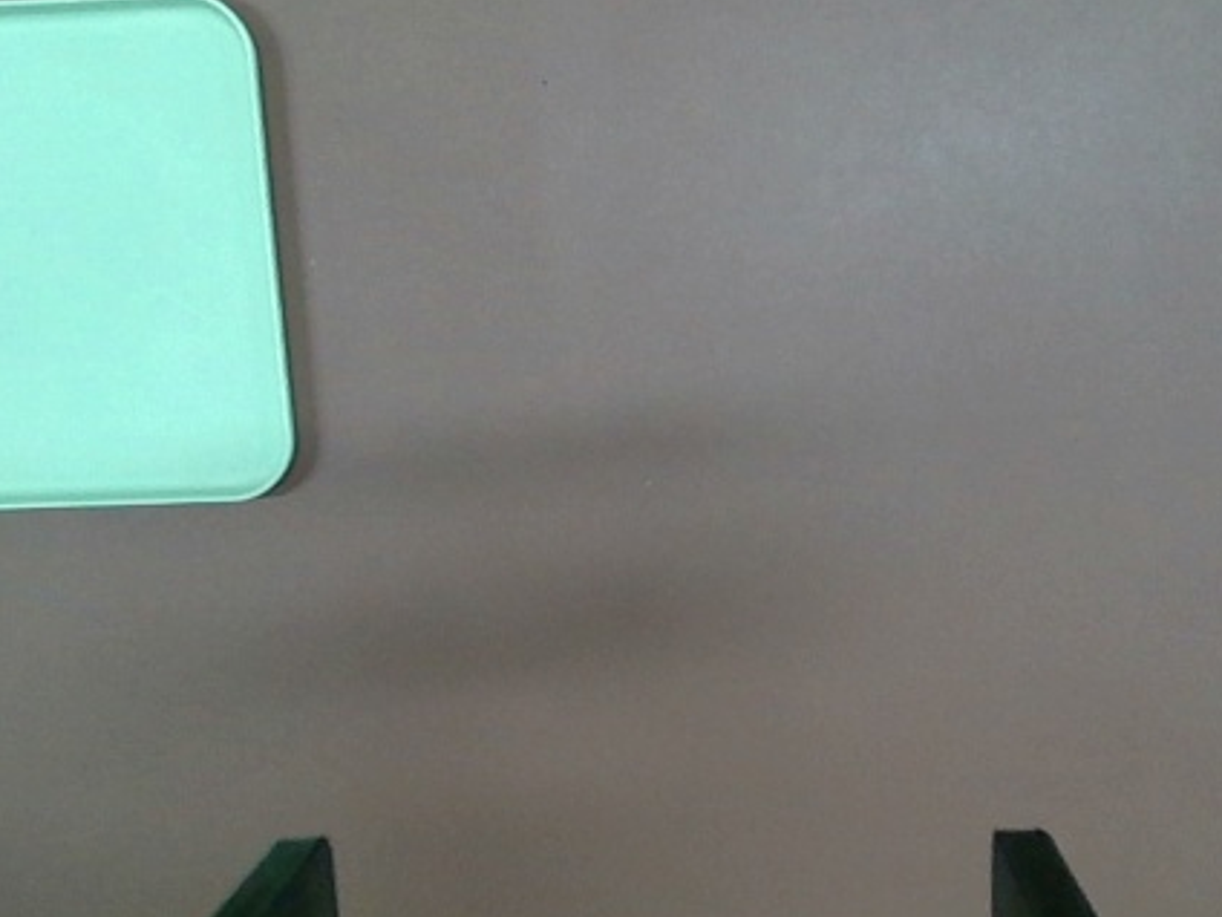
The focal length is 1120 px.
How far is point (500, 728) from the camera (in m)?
0.628
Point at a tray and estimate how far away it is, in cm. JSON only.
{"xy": [50, 321], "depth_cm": 59.8}
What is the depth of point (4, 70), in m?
0.579
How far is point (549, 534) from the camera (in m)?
0.610
